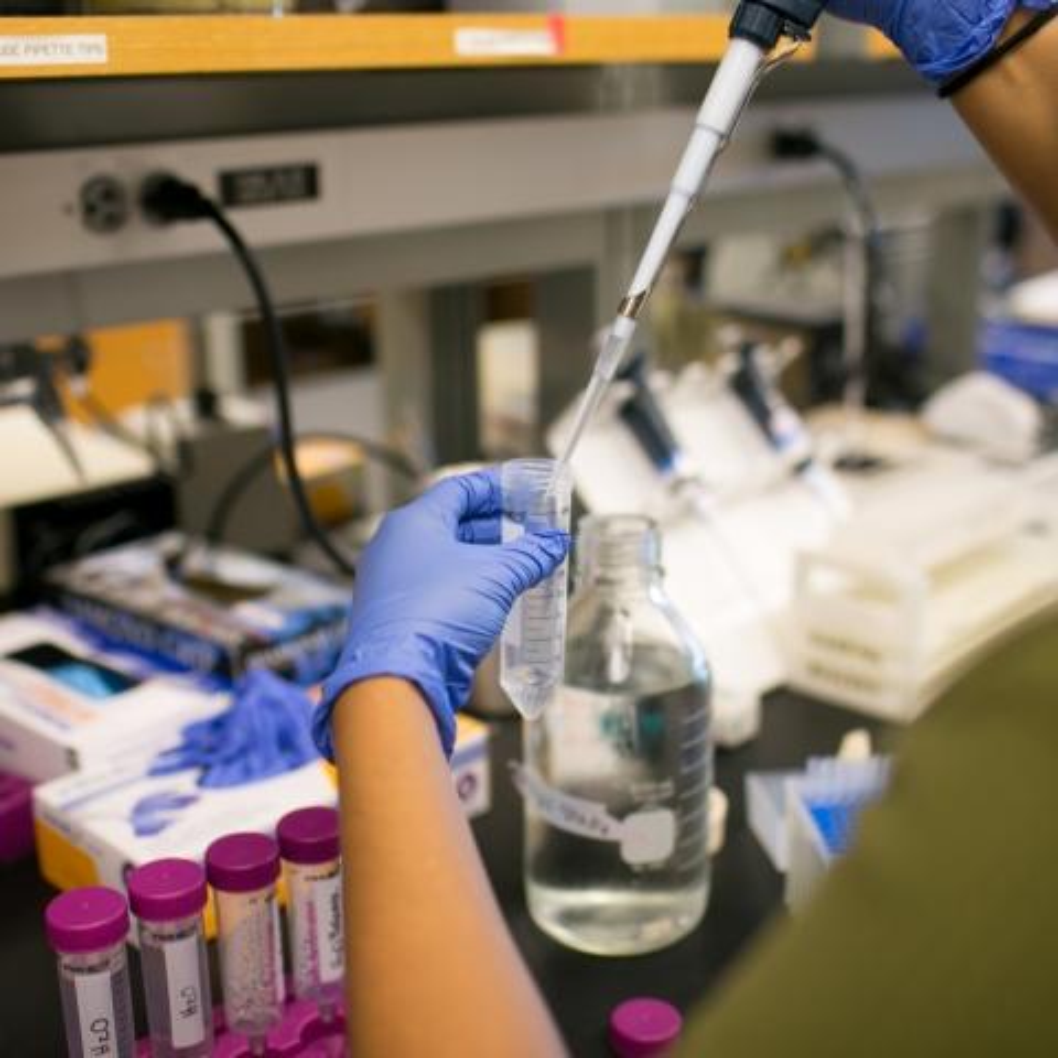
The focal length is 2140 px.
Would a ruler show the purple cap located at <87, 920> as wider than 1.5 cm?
Yes

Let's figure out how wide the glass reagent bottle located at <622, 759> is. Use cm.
9.4 cm wide.

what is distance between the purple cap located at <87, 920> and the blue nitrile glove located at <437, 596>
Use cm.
roughly 20.1 cm

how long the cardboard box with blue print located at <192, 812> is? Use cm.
Best guess, 23.2 cm.

